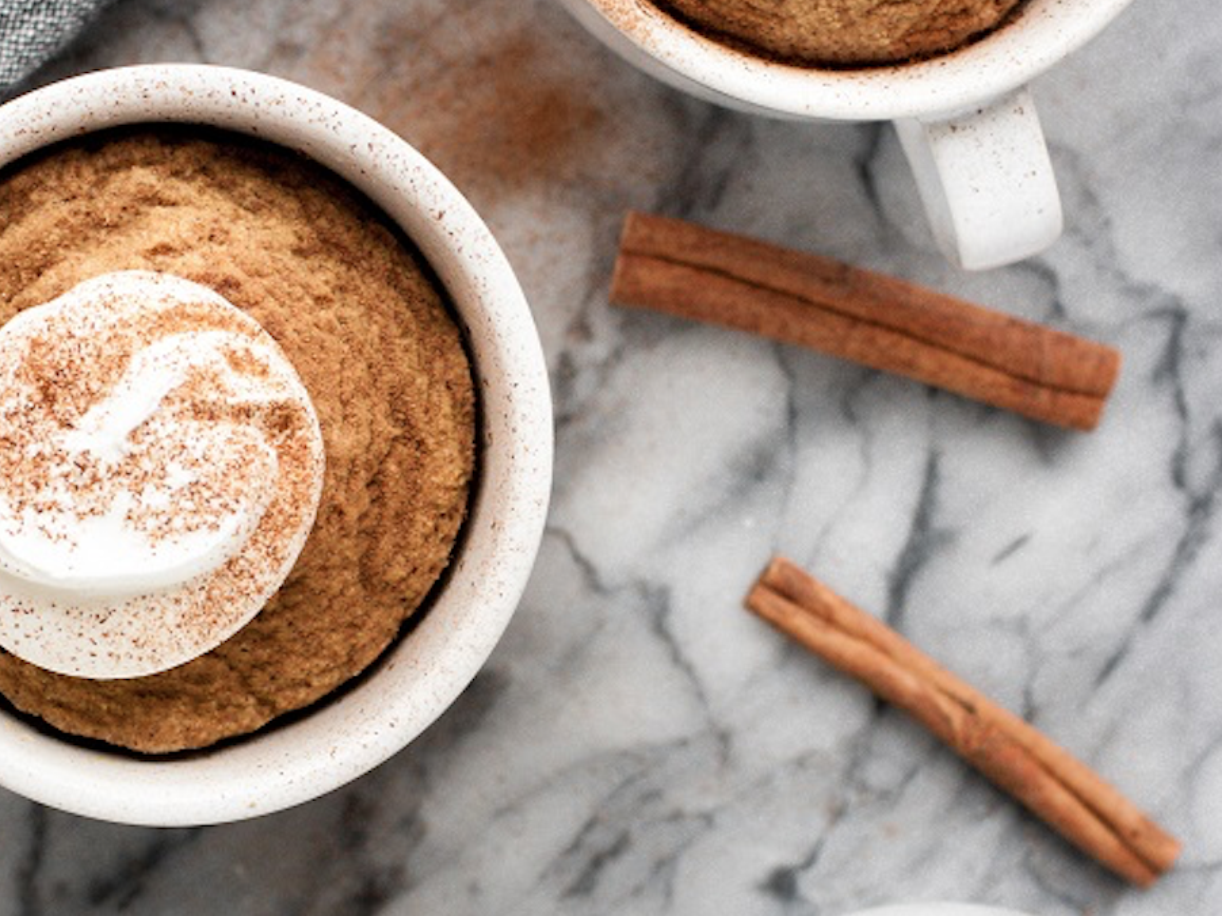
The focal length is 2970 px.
**Question:** What's the depth of the whipped cream dollop in this frame? Reply in plain English.
**Answer:** Approximately 39.1cm.

**Question:** Who's closer to the camera, the cinnamon stick at pixel column 865, row 320 or the golden brown cake at pixel column 317, row 327? Reply in plain English.
**Answer:** It's the golden brown cake.

**Question:** Let me know the depth of the mug handle at pixel column 985, row 180. Reply in plain English.
**Answer:** Approximately 43.8cm.

**Question:** How wide should I open the fingers to get around the cinnamon stick at pixel column 865, row 320? Reply in plain English.
**Answer:** 1.5cm

**Question:** Find the true width of the mug handle at pixel column 985, row 180. Reply in plain English.
**Answer:** The mug handle at pixel column 985, row 180: about 2.0cm.

**Question:** How long would the cinnamon stick at pixel column 865, row 320 be if I held it up to a ruler? Reply in plain English.
**Answer:** Around 8.4cm, longest side.

